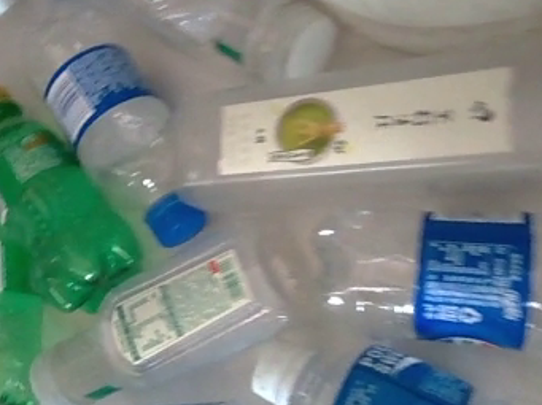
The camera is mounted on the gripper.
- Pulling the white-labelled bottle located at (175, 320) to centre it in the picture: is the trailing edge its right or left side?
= left
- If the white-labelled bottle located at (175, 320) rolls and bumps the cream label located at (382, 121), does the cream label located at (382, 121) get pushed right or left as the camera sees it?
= right
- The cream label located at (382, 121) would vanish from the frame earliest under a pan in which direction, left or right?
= left
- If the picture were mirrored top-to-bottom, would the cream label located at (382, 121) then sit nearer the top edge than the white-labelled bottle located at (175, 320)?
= no
